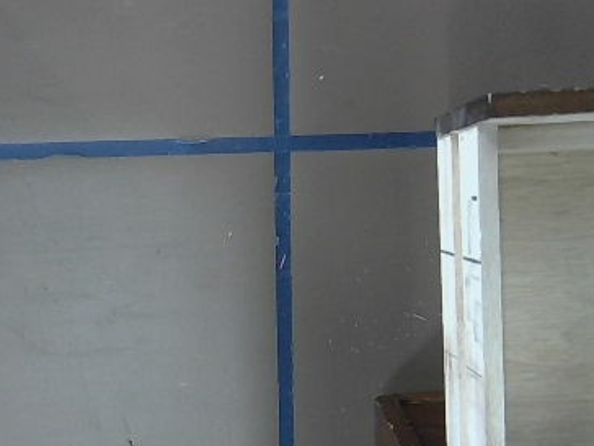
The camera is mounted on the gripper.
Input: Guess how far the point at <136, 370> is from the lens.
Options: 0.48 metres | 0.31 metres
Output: 0.48 metres
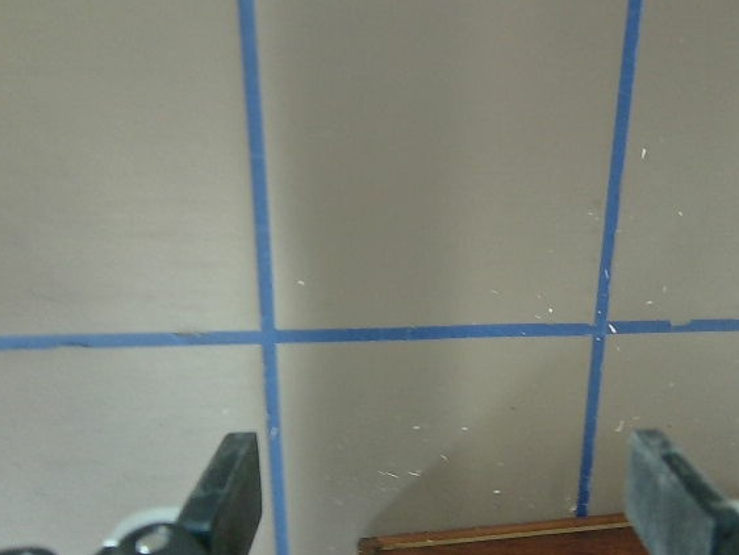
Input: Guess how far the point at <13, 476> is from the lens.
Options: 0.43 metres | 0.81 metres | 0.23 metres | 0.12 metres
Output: 0.43 metres
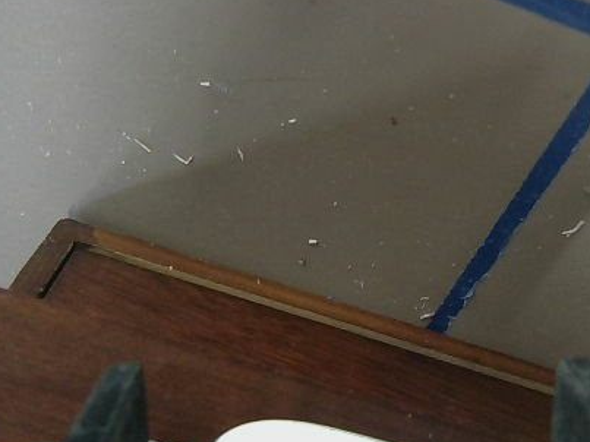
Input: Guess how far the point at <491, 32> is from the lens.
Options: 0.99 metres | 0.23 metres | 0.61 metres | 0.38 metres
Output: 0.23 metres
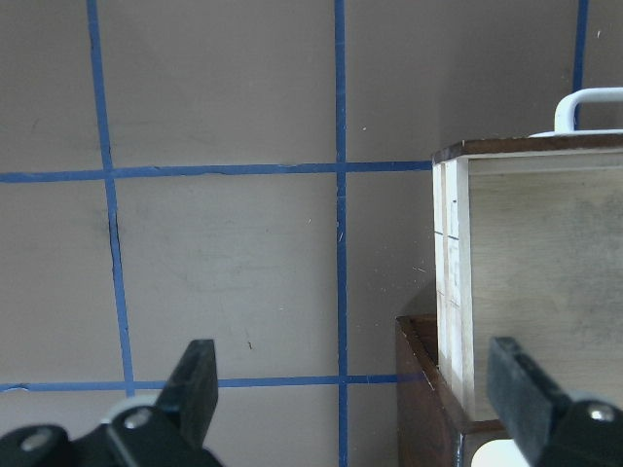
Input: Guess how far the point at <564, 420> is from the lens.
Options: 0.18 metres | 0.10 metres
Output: 0.10 metres
